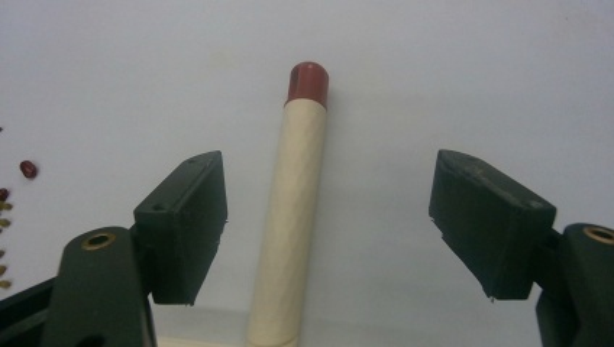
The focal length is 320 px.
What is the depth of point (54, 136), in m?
0.208
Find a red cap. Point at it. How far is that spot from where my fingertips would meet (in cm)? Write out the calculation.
Where the fingertips would meet: pixel (331, 191), depth ≈ 11.2 cm
Red cap: pixel (307, 87), depth ≈ 16.6 cm
Ahead = object depth - fingertip depth = 16.6 - 11.2 = 5.4 cm
Right of the fingertips ≈ -0.8 cm
Down from the fingertips ≈ -5.2 cm
Distance = √(ahead² + right² + down²) = √(5.4² + (-0.8)² + (-5.2)²) = 7.5 cm
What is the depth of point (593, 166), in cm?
14.5
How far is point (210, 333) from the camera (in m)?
0.136
